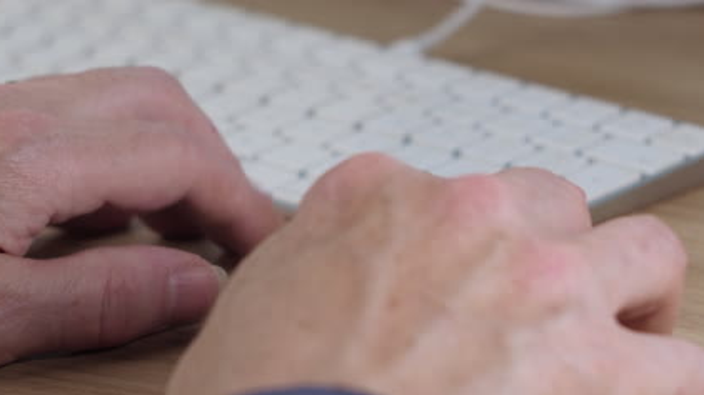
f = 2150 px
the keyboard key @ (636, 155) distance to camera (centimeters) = 43.4
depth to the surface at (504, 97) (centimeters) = 47.1
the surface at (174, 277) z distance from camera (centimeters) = 38.7
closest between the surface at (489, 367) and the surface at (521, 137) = surface at (489, 367)
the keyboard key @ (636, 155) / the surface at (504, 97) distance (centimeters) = 4.6
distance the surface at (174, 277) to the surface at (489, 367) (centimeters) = 9.6
